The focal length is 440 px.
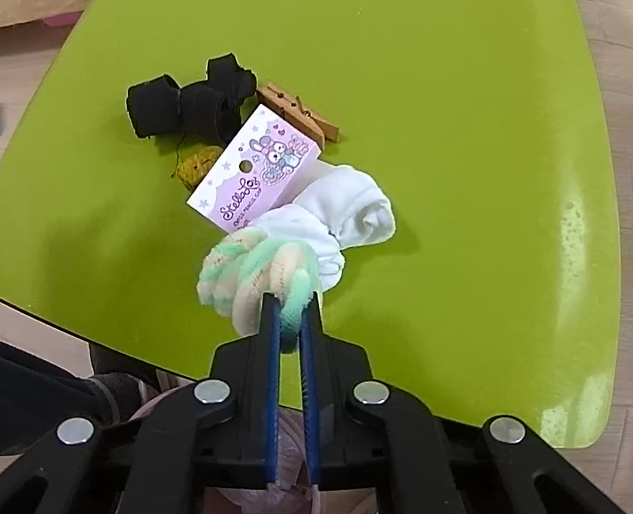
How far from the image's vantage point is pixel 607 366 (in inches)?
7.32

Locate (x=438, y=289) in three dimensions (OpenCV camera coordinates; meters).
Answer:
(0.059, 0.017, 0.209)

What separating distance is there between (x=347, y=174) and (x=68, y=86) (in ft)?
0.878

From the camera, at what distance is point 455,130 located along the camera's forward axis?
23.4 cm

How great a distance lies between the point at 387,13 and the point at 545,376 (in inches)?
9.77

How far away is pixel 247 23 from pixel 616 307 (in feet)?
1.002

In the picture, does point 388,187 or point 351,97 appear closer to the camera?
point 388,187

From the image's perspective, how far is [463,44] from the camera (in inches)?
9.89

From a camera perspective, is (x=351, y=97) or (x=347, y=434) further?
(x=351, y=97)

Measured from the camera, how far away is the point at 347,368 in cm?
9.4

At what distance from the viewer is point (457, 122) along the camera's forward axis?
0.770 feet

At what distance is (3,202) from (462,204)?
12.74 inches

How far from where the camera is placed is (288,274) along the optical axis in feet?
0.402

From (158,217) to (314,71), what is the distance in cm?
13.3

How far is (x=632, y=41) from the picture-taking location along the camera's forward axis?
0.644 meters

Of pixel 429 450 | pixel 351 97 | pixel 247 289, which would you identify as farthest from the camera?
pixel 351 97

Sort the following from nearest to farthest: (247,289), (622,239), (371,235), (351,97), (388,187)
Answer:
(247,289) < (371,235) < (388,187) < (351,97) < (622,239)

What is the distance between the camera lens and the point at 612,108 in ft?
2.022

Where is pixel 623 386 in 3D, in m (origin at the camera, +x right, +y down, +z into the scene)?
(0.438, 0.199, 0.498)

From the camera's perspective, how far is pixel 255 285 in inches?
4.89

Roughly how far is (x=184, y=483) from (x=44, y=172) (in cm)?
30.0

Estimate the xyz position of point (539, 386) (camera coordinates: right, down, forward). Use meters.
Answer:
(0.108, 0.065, 0.187)

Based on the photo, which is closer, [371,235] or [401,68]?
[371,235]
